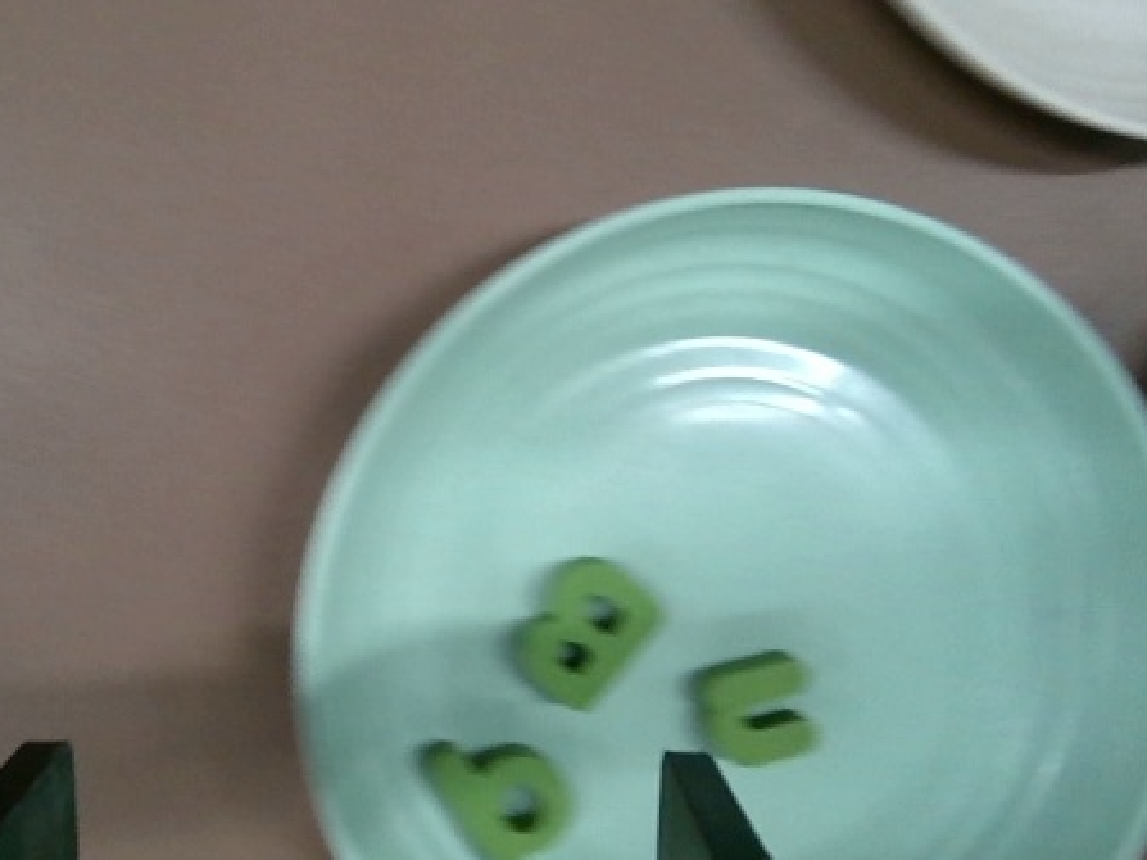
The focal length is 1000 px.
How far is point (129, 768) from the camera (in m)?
0.227
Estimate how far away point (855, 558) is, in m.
0.233
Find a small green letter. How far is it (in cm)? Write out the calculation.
Position in the image: (506, 797)
Edges: (455, 817), (543, 760)
Apparent size = √((543 − 455)² + (817 − 760)²) = 105 px
Actual size ≈ 2.3 cm
Distance = focal length × actual size ÷ apparent size = 1000 × 2.3 ÷ 105 = 21.9 cm
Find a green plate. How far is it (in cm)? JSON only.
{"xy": [853, 447], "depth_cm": 23.1}
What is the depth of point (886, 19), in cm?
23.1
